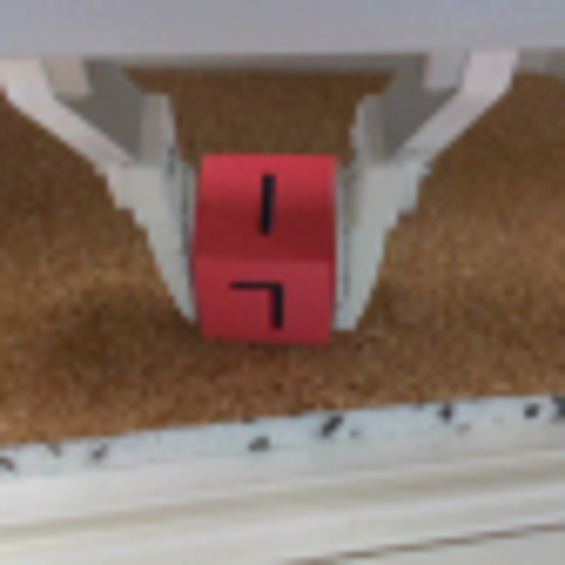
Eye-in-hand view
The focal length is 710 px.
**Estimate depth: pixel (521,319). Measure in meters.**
It's roughly 0.213 m from the lens.

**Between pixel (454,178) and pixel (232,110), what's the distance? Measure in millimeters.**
Just about 122 mm.

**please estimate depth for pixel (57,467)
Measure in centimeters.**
16.6 cm.

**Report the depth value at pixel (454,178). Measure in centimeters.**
Pixel (454,178) sits about 30.6 cm away.

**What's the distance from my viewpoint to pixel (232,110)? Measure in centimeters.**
The depth is 36.1 cm.

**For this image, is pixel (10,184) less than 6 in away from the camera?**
Nope

